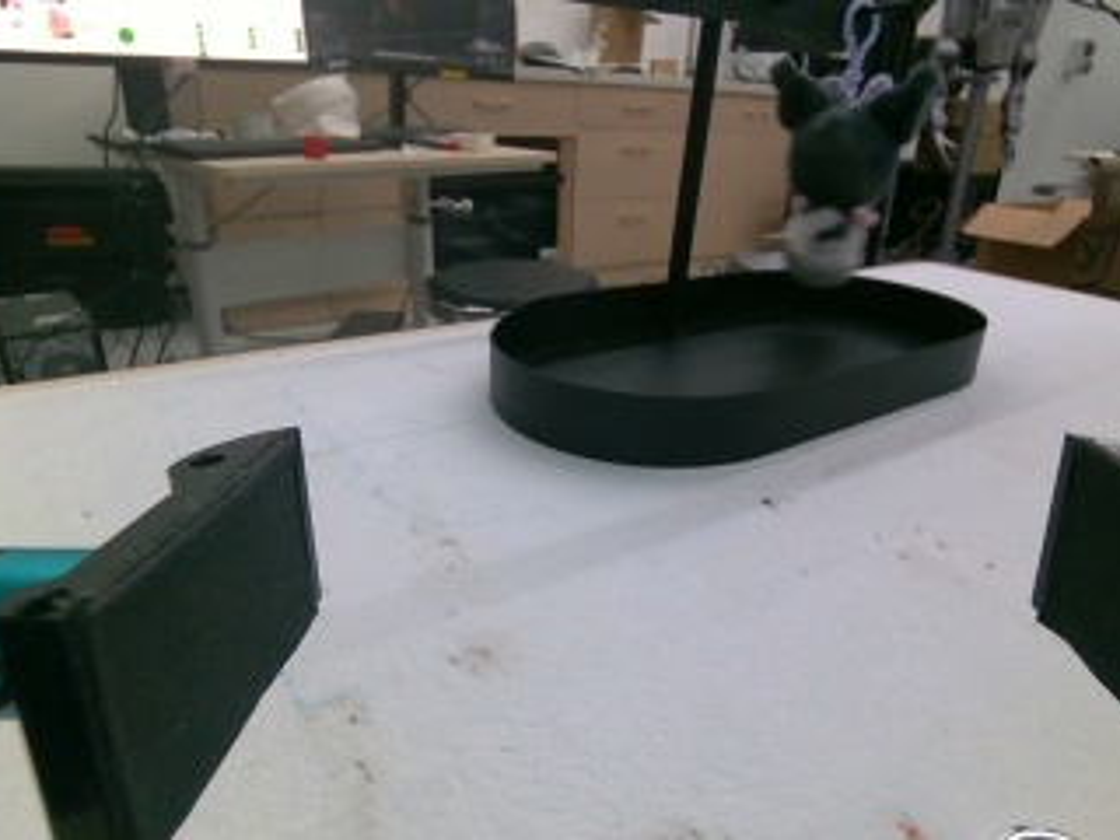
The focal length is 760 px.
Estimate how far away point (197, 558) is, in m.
0.068
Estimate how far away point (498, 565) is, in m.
0.230
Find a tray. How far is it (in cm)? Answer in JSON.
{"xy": [698, 372], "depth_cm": 39.6}
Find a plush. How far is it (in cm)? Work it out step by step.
Position in the image: (852, 127)
Opposite edges: (852, 272), (857, 93)
Span in pixels = sqrt((857 - 852)^2 + (272 - 93)^2) = 179 px
Physical span ≈ 10.0 cm
Depth = focal length * physical span / span in pixels = 760 * 10.0 / 179 = 42.5 cm
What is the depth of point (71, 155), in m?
2.628
